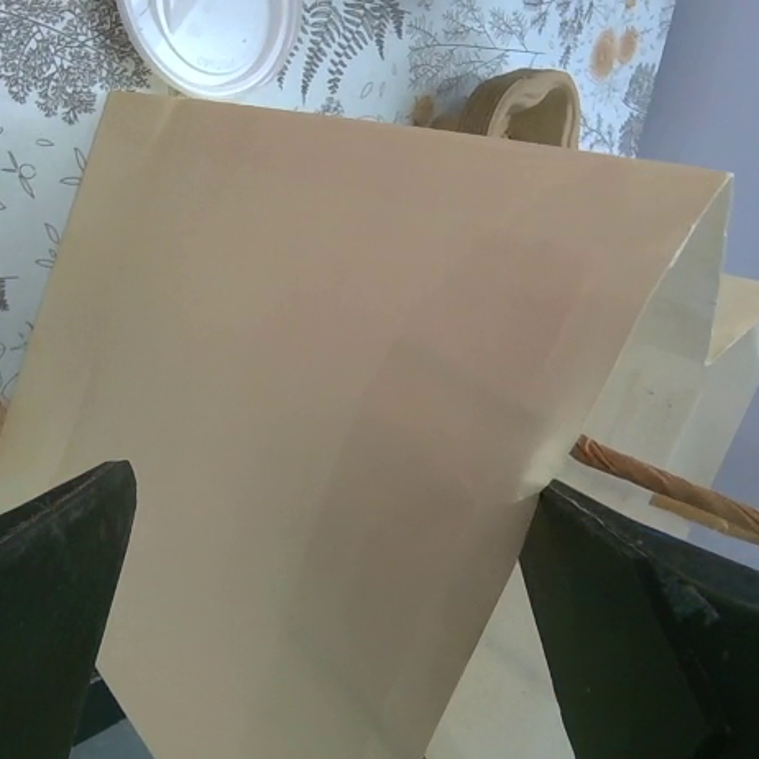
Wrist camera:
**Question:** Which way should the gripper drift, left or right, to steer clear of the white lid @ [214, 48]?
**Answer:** right

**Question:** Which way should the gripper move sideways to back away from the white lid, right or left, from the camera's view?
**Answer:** right

